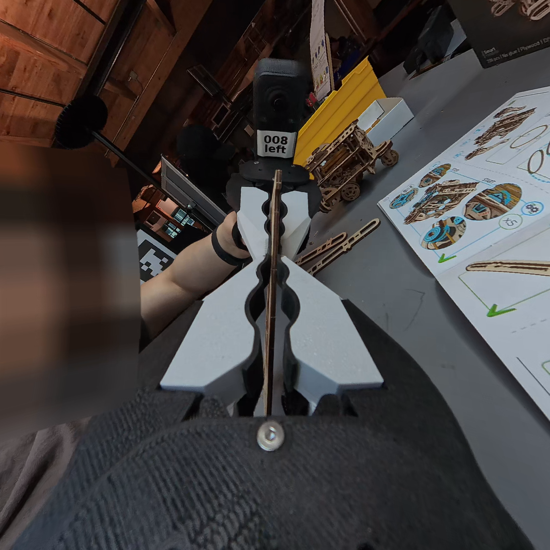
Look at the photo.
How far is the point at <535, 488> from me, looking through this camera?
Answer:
79 millimeters
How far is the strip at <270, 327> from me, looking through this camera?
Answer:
135 millimeters
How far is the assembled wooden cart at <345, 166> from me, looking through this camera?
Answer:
328 millimeters
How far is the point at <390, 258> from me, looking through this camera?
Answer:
207 millimeters
